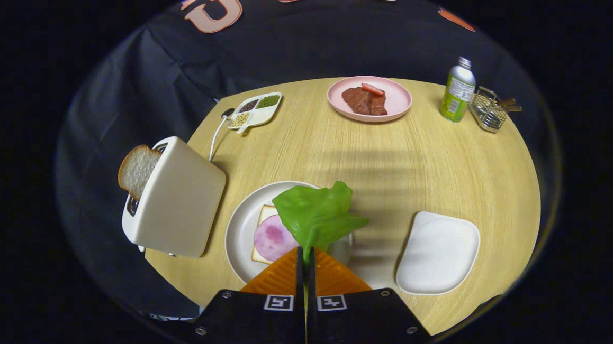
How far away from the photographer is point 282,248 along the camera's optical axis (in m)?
0.216

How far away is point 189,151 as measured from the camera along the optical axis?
0.804 feet

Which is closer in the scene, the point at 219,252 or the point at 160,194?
the point at 160,194

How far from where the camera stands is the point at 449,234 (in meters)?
0.177

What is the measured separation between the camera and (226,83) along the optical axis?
788 millimetres

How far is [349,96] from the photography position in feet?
1.243

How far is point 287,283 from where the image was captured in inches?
3.25

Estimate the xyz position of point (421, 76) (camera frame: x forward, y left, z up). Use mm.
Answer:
(390, -375, 370)

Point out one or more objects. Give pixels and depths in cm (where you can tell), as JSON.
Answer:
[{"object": "round white plate", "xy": [239, 231], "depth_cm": 26.4}, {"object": "white tray", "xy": [438, 252], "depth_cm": 17.3}, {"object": "bread slice", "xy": [267, 215], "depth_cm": 25.4}, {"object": "green lettuce leaf", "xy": [316, 213]}, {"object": "pink ham round", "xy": [271, 237], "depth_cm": 22.9}, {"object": "wire basket", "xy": [487, 110]}]

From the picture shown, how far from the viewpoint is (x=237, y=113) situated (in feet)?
1.625

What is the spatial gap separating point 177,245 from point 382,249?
329 mm

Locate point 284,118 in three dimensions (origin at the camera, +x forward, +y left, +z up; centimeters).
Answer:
(42.6, 5.6, 15.8)

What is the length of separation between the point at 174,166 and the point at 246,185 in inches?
6.10

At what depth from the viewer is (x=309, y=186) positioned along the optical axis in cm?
27.1

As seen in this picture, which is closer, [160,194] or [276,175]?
[160,194]

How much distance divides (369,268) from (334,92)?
45.2cm

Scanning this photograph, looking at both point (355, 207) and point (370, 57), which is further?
point (370, 57)

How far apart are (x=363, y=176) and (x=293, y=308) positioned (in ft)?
0.845
